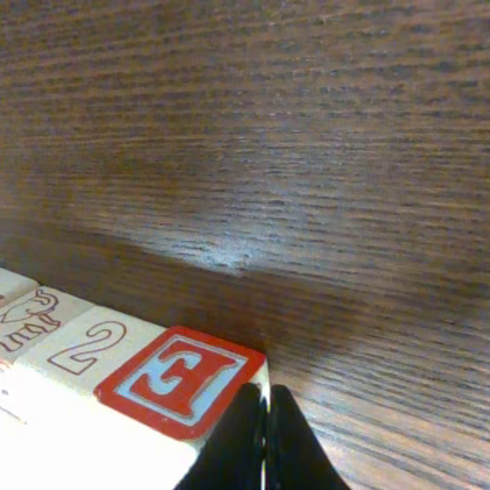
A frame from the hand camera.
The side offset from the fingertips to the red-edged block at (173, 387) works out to 2 centimeters left.
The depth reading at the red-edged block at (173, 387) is 10 centimeters.
